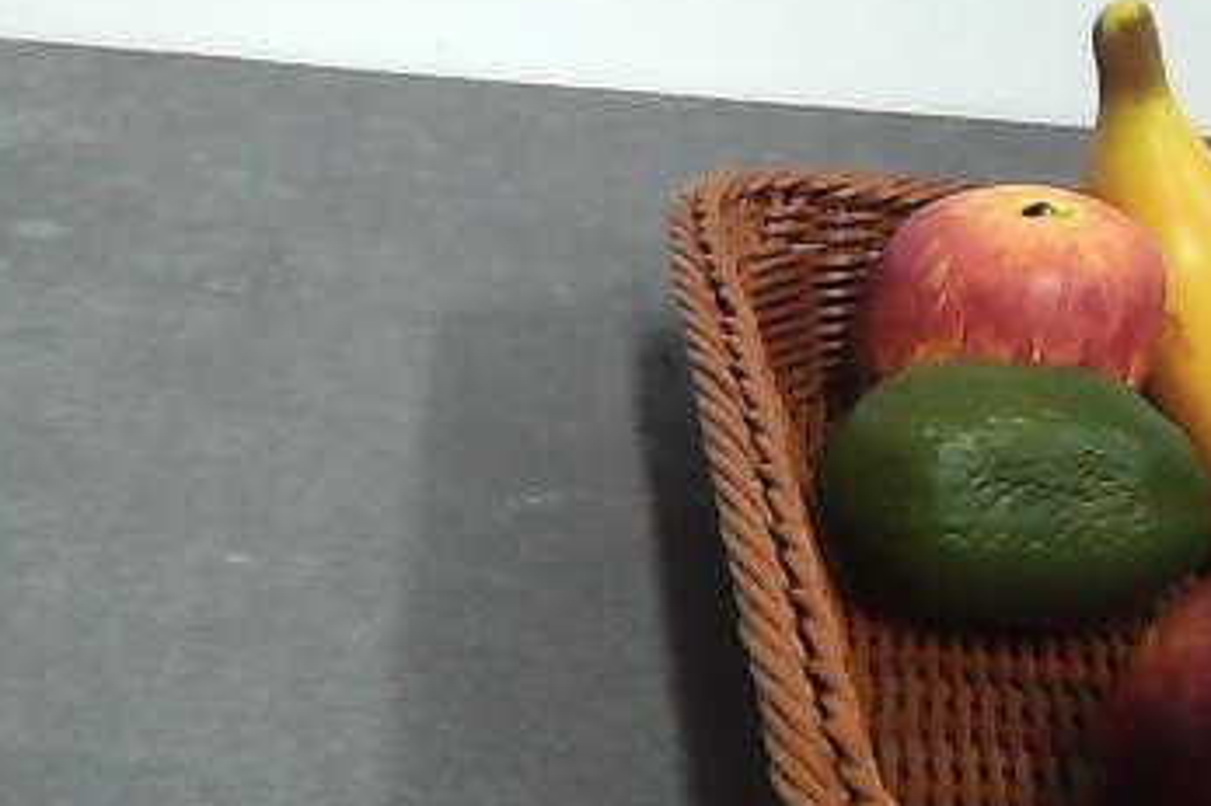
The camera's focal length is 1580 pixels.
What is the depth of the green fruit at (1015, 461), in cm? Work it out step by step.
True size ≈ 5.5 cm
Endpoints: (1015, 364), (1015, 626)
Size in pixels = 626 - 364 = 262 px
Depth = focal length * true size / size in pixels = 1580 * 5.5 / 262 = 33.2 cm
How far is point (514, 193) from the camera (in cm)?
59.2
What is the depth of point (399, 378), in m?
0.454
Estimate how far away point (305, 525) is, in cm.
38.6
